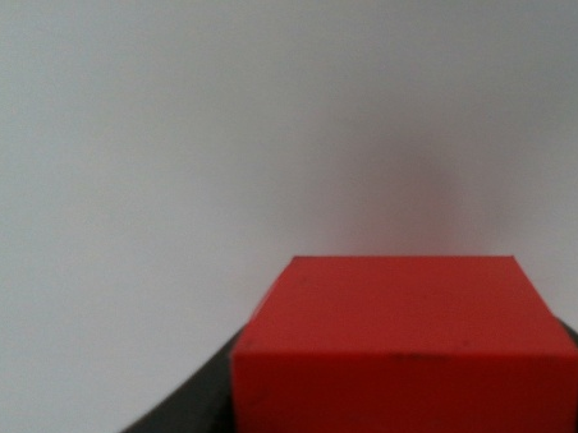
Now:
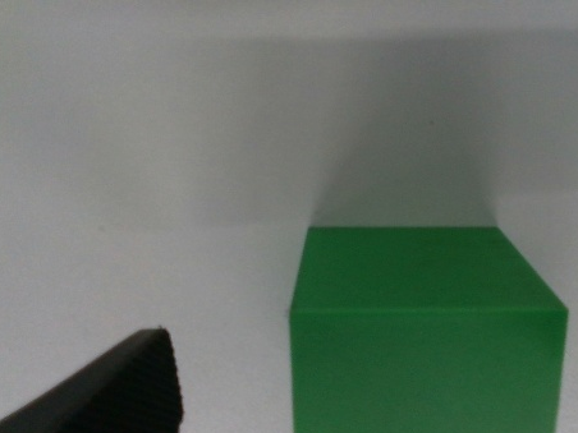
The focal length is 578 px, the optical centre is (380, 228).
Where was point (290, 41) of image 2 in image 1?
out of view
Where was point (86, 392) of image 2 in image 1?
on the gripper
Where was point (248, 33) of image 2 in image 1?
out of view
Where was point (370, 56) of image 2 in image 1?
out of view
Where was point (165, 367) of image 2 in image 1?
on the gripper
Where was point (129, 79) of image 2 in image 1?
out of view
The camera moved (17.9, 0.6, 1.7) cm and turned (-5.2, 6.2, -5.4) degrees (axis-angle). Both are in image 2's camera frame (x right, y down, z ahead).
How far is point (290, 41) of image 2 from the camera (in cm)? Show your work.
In image 1: out of view, so can't triangulate
Estimated depth ≈ 13.9 cm
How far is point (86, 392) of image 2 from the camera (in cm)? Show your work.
In image 1: it moves with the camera, so can't triangulate
Estimated depth ≈ 9.3 cm
